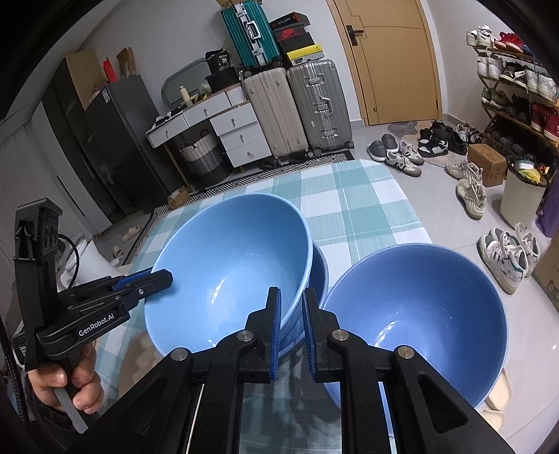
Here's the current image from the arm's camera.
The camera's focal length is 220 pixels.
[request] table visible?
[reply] yes
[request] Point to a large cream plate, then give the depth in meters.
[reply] not in view
